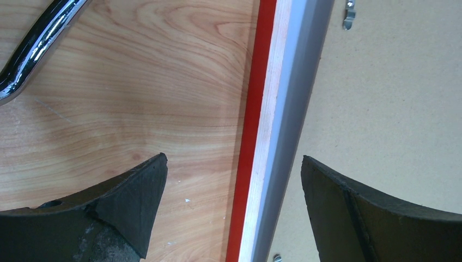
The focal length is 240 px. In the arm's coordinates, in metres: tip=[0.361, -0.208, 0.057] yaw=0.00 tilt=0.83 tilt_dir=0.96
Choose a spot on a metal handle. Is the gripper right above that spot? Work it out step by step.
Metal handle: at (53, 23)
Where the gripper would land: (200, 142)
Error right in the image ≈ -0.084 m
Error up in the image ≈ 0.077 m
Image right, in the arm's axes = (cos(yaw), sin(yaw)) = (cos(0.00), sin(0.00)) = (1.000, 0.000)
Image up, in the arm's axes = (-sin(yaw), cos(yaw)) = (0.000, 1.000)
Move = error right * image right + error up * image up = -0.084 * (1.000, 0.000) + 0.077 * (0.000, 1.000) = (-0.084, 0.077) m
Goal = tip + move = (0.361, -0.208) + (-0.084, 0.077) = (0.277, -0.131) m
Distance to move = sqrt((-0.084)^2 + 0.077^2) = 0.114 m
Lined up (within 0.02 m)? 0.114 >= 0.02, so no
